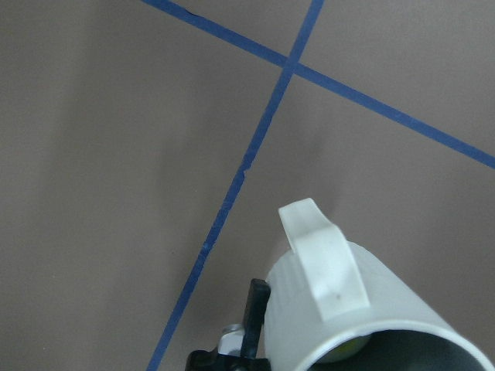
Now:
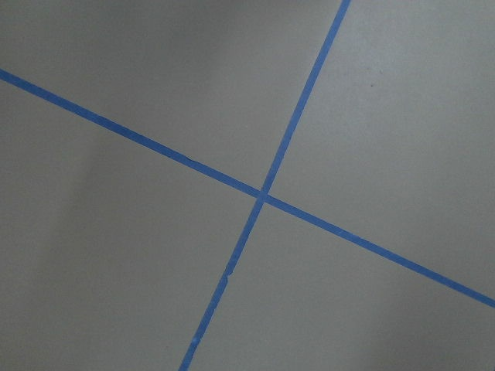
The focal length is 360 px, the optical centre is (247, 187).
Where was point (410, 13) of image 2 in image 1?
out of view
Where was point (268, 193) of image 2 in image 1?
[299, 61]
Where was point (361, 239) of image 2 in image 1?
[425, 127]
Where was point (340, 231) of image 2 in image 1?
[396, 115]
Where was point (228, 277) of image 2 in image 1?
[245, 172]
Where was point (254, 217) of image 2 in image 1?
[279, 94]
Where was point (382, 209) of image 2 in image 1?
[458, 85]
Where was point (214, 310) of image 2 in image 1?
[228, 212]
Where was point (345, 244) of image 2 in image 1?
[402, 132]
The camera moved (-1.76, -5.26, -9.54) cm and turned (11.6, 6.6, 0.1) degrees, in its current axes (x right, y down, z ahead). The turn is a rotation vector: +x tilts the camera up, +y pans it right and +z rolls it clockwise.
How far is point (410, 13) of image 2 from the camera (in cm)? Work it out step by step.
Match in image 1: out of view, so can't triangulate
Depth ≈ 46.5 cm
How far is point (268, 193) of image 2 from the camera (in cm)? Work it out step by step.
Match in image 1: (299, 61)
Lens distortion: small
With the camera's turn undone = (299, 61) rotated by (-11.6, -6.6, -0.1) degrees = (255, 139)
Disparity in y = 139 − 193 = -54 px
Pixels from centre = 139 − 187 = -48 px
Depth = (focal length × move down − pixels from centre × move ahead) ÷ disparity = (360 × (-5.26) − (-48) × (-9.54)) ÷ (-54) = (-1893.6 − 457.92) ÷ (-54) = -2351.52 ÷ (-54) = 43.5 cm
